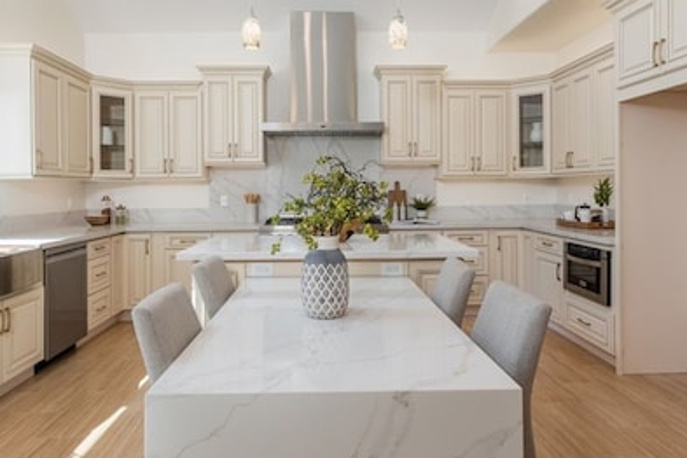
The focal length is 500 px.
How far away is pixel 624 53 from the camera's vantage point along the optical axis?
10.5ft

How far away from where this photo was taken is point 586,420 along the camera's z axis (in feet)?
9.24

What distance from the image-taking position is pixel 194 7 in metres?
4.85

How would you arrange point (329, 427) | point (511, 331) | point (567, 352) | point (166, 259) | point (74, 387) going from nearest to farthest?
point (329, 427) → point (511, 331) → point (74, 387) → point (567, 352) → point (166, 259)

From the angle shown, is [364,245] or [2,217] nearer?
[364,245]

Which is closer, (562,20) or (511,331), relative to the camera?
(511,331)

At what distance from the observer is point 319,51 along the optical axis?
4.94m

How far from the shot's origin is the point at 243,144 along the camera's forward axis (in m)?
4.89

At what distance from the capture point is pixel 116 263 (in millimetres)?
4616

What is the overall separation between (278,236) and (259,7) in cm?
247

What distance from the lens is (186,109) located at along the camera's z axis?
489 cm

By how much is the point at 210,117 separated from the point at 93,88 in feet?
3.67

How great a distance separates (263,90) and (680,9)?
3435 mm

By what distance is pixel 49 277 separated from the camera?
352 cm

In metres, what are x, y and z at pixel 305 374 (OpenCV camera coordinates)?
(-0.10, 0.37, 1.32)

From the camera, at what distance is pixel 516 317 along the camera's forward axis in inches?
64.0

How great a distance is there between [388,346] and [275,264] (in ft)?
5.09

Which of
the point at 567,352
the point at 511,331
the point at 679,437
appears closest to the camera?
the point at 511,331

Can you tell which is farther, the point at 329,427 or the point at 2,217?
the point at 2,217

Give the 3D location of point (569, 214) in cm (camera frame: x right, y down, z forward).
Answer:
(221, -16, 493)

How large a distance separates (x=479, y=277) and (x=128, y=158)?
361 cm

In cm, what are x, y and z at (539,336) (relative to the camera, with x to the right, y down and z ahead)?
(59, 32, 156)

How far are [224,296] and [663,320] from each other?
2.91 meters
